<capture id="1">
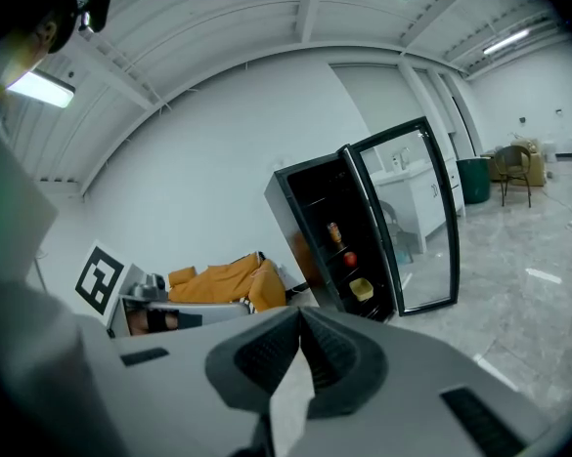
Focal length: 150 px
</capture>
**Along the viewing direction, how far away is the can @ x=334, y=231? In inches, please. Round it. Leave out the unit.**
32

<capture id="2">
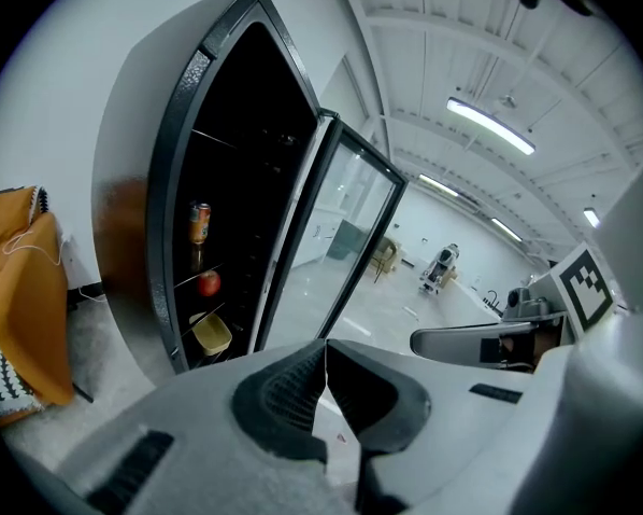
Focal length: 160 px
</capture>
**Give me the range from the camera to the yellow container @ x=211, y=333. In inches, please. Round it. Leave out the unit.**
20

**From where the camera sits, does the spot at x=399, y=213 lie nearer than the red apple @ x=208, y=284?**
Nope

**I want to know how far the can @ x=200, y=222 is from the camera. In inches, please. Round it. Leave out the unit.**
15

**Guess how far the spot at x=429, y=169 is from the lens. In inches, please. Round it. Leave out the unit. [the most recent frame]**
134

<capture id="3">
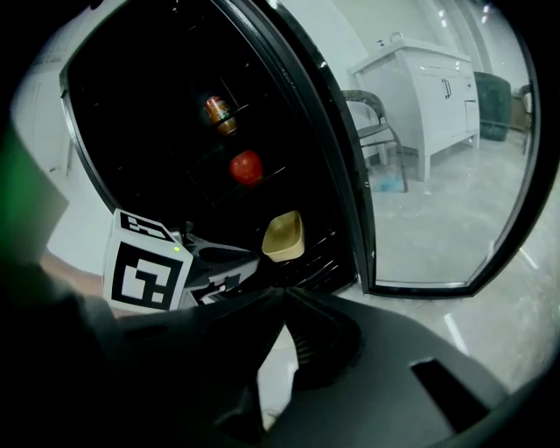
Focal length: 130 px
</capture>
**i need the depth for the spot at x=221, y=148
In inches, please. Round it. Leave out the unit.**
15

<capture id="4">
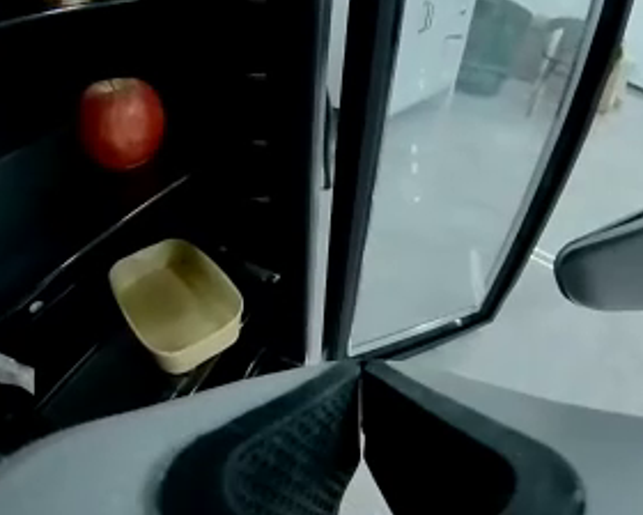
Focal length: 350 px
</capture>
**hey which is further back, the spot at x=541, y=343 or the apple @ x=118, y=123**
spot at x=541, y=343

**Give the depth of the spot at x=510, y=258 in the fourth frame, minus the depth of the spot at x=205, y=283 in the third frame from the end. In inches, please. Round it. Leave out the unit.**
7

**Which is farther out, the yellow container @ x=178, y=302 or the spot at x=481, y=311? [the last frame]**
spot at x=481, y=311

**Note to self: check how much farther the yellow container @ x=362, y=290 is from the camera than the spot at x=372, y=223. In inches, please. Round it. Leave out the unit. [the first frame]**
5

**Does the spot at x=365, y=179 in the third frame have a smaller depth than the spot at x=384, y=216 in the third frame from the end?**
Yep

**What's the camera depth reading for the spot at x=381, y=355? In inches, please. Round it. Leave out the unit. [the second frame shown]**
3

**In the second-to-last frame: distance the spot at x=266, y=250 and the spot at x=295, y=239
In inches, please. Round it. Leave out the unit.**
3

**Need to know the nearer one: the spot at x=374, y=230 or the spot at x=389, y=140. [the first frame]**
spot at x=389, y=140

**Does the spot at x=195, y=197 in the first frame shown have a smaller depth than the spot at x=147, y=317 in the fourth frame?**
Nope

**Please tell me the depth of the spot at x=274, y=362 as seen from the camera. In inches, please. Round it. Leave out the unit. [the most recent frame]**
22

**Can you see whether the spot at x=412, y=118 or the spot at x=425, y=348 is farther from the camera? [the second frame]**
spot at x=412, y=118

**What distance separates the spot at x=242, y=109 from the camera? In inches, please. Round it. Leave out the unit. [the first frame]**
49

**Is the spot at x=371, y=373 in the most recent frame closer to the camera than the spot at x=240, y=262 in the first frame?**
Yep

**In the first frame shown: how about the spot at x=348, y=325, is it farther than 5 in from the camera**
Nope

